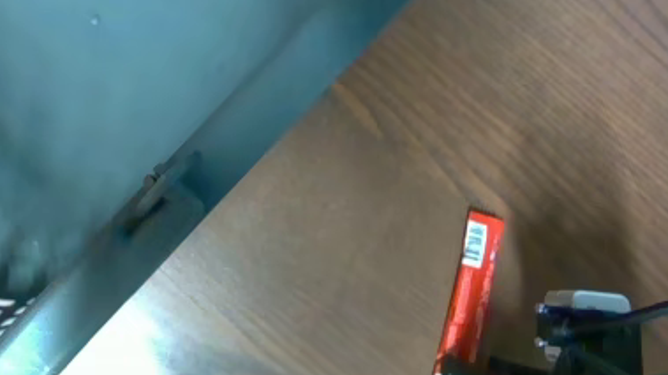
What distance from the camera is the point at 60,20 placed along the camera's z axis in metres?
0.391

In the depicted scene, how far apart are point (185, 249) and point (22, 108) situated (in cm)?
15.4

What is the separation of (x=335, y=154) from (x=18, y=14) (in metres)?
0.252

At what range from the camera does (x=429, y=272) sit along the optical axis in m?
0.443

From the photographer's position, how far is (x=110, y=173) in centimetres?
39.3

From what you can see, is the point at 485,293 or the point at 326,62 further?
the point at 485,293

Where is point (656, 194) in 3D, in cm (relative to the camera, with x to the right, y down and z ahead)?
(25.5, 0.5, 48.7)

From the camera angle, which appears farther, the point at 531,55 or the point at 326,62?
the point at 531,55

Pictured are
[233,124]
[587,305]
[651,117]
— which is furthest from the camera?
[651,117]

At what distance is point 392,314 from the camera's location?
43.5 cm

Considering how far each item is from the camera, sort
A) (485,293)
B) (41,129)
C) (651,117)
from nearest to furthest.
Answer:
(41,129)
(485,293)
(651,117)

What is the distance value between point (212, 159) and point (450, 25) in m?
0.356

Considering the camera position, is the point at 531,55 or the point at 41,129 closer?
the point at 41,129

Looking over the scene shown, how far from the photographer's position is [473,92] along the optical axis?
461 millimetres

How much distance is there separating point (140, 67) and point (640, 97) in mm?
397

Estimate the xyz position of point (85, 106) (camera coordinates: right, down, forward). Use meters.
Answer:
(-0.178, -0.058, 0.391)

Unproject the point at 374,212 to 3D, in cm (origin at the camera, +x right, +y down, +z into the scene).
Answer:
(2.9, 1.8, 43.7)

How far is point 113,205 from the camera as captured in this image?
393mm

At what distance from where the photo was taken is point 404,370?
17.11 inches

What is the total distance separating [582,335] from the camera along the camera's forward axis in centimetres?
32.9

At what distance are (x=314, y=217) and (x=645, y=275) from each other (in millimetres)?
269

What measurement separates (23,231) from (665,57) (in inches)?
20.45

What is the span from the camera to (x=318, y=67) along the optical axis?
15.7 centimetres
